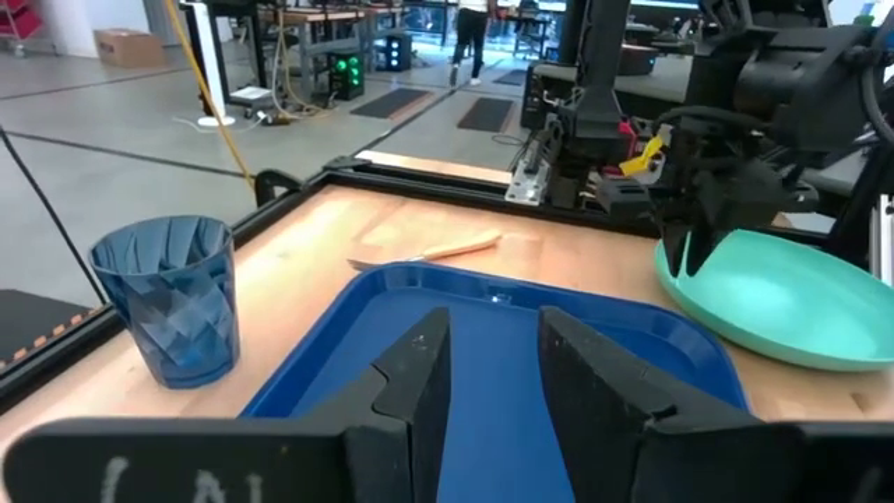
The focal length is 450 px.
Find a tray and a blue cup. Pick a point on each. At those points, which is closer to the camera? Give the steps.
Tray: pixel (500, 467), depth: about 30.9 cm
Blue cup: pixel (141, 253), depth: about 34.0 cm
Compare the depths: 30.9 < 34.0
Answer: tray
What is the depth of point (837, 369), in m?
0.391
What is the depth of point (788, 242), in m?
0.565
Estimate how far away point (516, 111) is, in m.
4.927
